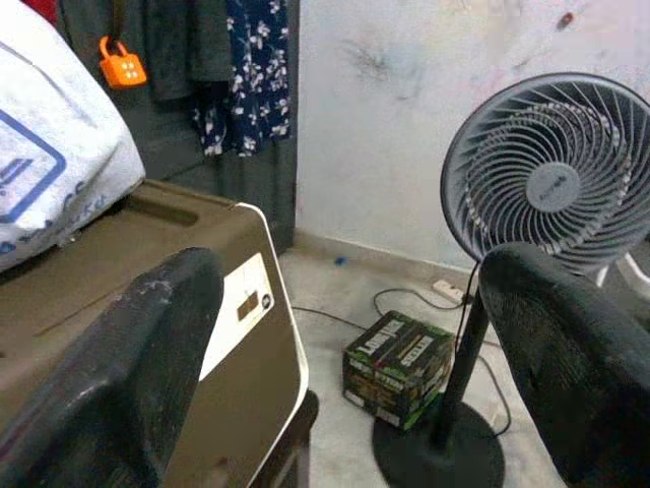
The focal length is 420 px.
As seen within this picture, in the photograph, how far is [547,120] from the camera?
0.496 meters

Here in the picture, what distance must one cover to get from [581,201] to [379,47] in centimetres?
86.0

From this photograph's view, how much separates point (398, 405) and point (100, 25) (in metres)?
0.893

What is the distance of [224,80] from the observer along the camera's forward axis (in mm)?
808

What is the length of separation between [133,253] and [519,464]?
0.923 meters

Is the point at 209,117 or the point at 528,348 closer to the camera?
the point at 528,348

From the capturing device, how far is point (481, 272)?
10.5 cm

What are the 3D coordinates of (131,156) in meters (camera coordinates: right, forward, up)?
(-0.166, 0.349, 0.075)

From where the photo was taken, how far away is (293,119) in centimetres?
131.7

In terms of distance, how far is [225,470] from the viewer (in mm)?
303

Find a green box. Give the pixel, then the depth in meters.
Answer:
[398, 369], 0.898 meters

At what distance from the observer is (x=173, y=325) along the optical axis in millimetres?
70

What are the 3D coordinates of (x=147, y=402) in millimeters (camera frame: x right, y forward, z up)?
(-27, 63, -24)

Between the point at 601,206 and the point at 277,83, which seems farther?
the point at 277,83

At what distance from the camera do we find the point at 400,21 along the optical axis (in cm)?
113.4

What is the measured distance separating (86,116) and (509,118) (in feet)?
1.477

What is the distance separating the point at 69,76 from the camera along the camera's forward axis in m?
0.310
